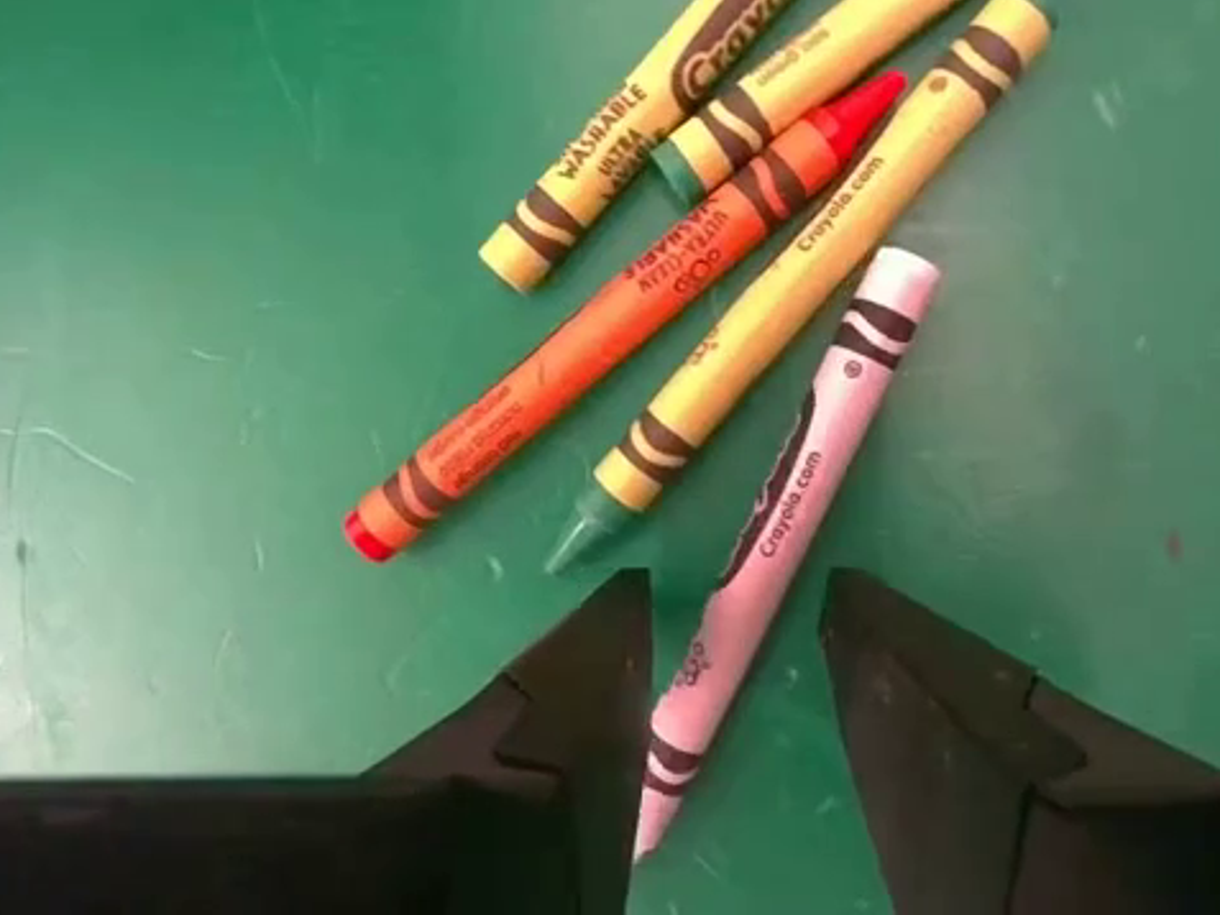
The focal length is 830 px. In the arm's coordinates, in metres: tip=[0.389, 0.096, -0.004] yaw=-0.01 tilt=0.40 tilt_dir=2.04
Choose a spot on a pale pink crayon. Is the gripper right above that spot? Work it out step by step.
Pale pink crayon: at (771, 532)
Going straight down, the gripper lands at: (746, 606)
Error right in the picture: about 0.004 m
Error up in the picture: about 0.010 m
Picture right, in the arm's axes = (cos(yaw), sin(yaw)) = (cos(-0.01), sin(-0.01)) = (1.000, -0.010)
Picture up, in the arm's axes = (-sin(yaw), cos(yaw)) = (0.010, 1.000)
Move = error right * picture right + error up * picture up = 0.004 * (1.000, -0.010) + 0.010 * (0.010, 1.000) = (0.004, 0.010) m
New position = tip + move = (0.389, 0.096) + (0.004, 0.010) = (0.393, 0.106) m
Length of the move = sqrt(0.004^2 + 0.010^2) = 0.011 m
Lined up (within 0.02 m)? 0.011 < 0.02, so yes
